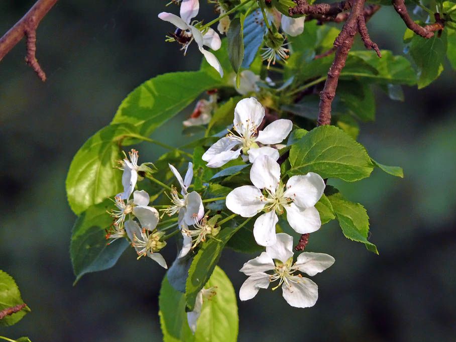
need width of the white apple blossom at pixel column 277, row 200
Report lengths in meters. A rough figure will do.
That'd be about 0.03 m.
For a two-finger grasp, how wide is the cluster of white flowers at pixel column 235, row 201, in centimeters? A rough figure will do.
Probably around 8 cm.
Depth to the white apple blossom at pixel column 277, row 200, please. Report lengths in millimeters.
Maybe 376 mm.
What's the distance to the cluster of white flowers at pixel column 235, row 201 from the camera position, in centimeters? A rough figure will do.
37 cm.
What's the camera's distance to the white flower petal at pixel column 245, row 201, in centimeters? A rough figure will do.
It's 37 cm away.
